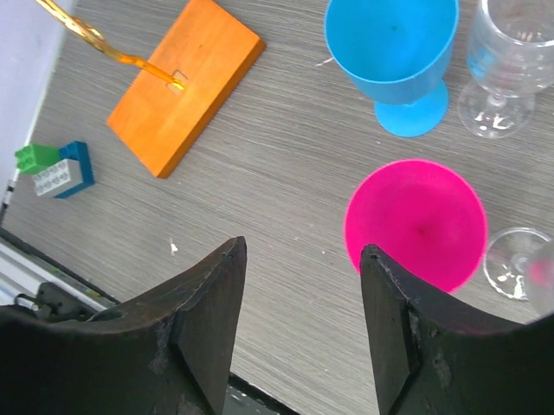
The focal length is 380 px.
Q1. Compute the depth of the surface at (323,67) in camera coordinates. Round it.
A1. The surface at (323,67) lies at roughly 42cm from the camera.

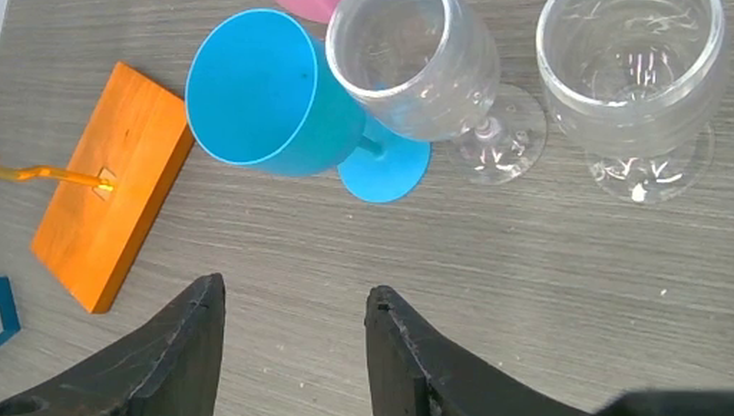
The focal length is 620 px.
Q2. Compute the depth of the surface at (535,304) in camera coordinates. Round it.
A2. The surface at (535,304) lies at roughly 40cm from the camera.

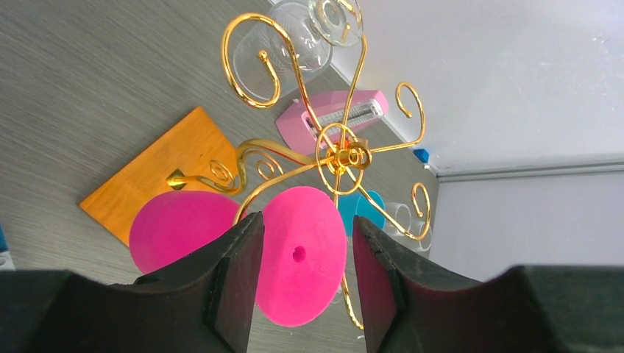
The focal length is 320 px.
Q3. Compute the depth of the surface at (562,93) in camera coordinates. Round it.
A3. The surface at (562,93) lies at roughly 67cm from the camera.

